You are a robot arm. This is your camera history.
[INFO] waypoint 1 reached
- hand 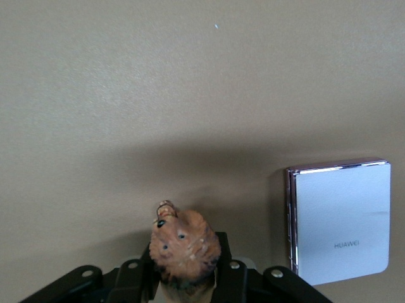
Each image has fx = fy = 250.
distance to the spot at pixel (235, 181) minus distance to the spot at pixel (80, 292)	0.077 m.
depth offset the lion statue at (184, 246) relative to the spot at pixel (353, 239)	-0.067 m.
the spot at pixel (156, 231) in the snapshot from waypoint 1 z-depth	0.116 m.
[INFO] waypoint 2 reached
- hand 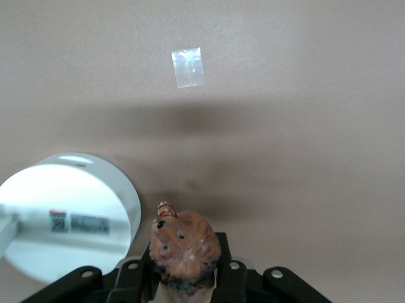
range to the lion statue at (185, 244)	0.116 m.
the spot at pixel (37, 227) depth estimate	0.211 m.
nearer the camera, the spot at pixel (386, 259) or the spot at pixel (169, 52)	The spot at pixel (169, 52).
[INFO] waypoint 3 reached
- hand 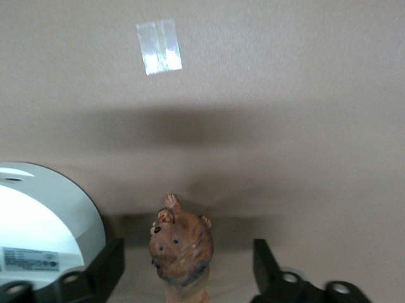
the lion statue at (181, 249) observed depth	0.114 m.
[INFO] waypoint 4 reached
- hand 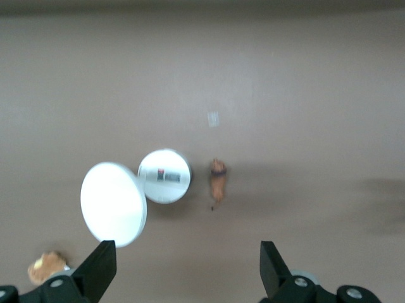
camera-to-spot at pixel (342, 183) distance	0.568 m.
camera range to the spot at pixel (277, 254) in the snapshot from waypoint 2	0.261 m.
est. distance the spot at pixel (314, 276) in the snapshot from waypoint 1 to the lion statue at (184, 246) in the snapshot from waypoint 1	0.121 m.
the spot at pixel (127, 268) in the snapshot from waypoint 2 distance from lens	0.114 m.
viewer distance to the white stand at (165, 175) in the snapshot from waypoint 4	0.549 m.
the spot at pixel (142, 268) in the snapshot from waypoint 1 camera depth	0.115 m.
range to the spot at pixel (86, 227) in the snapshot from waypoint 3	0.159 m.
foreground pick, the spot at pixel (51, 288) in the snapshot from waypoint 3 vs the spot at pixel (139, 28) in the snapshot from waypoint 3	The spot at pixel (51, 288) in the snapshot from waypoint 3.
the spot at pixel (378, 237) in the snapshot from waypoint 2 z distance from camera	0.257 m.
